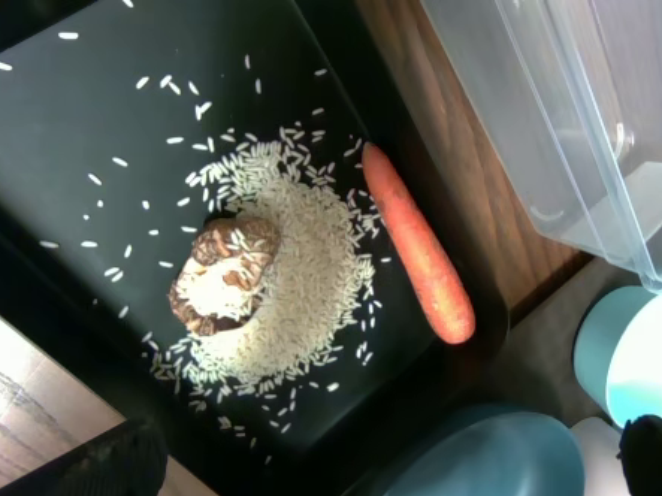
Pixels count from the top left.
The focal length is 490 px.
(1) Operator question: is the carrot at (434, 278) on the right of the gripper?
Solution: yes
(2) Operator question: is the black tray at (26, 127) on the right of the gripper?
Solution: no
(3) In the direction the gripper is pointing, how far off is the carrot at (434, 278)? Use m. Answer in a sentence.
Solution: The gripper's remaining advance to be level with the carrot at (434, 278) is 0.184 m.
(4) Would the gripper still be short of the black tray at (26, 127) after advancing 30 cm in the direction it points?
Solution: no
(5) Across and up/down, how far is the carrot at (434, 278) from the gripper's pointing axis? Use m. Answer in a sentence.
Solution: Aligning the claw with the carrot at (434, 278) in the gripper's frame takes 0.022 m right and 0.059 m down.
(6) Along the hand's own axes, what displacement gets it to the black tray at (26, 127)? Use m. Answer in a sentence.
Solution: In the end effector's frame, the offset from the fingertips to the black tray at (26, 127) is 0.152 m left, 0.038 m up and 0.132 m forward.
